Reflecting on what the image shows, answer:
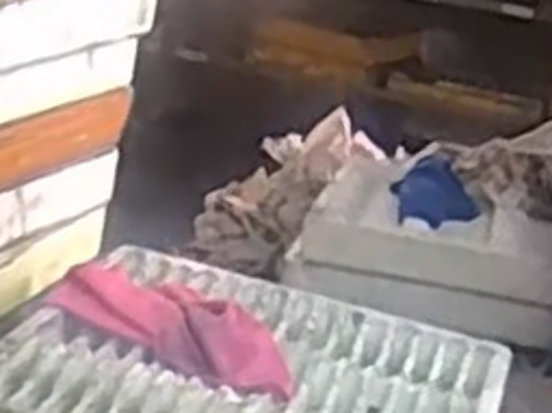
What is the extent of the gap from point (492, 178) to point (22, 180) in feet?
4.28

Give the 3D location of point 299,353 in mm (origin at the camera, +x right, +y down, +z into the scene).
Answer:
(29, 178, 1655)

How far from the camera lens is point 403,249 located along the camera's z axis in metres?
2.52

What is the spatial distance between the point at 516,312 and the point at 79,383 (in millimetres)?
1099

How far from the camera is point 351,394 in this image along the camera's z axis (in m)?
1.58

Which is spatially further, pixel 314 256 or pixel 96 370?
pixel 314 256

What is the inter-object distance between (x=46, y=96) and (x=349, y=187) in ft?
3.76

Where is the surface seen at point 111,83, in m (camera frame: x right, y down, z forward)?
(-0.226, -0.169, 1.881)

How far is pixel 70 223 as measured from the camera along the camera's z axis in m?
1.87

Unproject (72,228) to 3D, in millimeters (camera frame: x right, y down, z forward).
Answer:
(-280, 30, 1878)

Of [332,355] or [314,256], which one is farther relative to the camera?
[314,256]

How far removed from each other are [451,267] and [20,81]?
3.538 feet

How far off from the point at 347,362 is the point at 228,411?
0.733 feet

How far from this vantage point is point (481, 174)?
9.187 ft

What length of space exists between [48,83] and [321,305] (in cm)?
44.8

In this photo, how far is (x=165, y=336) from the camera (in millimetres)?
1618

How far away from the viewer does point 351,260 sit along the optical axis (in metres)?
2.54

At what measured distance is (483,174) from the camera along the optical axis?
2804mm

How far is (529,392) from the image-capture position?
1.97 m

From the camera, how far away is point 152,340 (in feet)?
5.30
